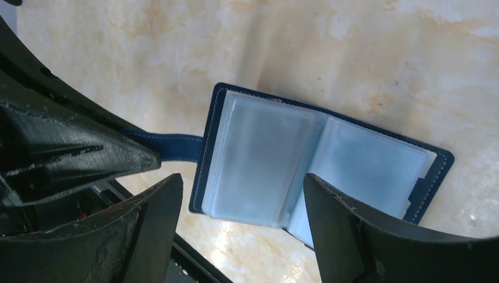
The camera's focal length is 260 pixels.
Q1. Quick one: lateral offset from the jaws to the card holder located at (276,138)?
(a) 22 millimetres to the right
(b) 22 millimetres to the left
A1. (a)

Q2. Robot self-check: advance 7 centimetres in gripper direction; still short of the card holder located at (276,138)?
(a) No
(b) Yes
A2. (a)

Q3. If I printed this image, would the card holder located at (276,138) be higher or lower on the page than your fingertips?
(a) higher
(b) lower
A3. (a)

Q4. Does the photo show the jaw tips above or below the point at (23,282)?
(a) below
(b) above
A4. (b)

